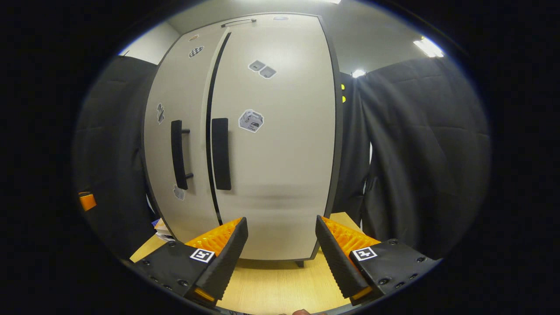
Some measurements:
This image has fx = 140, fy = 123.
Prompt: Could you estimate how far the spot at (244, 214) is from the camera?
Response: 29.1 cm.

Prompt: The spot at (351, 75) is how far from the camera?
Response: 104.6 cm.

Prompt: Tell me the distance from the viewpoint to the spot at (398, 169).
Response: 65.7 cm.

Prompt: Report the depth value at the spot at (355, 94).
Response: 102.5 cm.

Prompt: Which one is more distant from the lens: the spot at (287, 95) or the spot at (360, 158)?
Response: The spot at (360, 158).

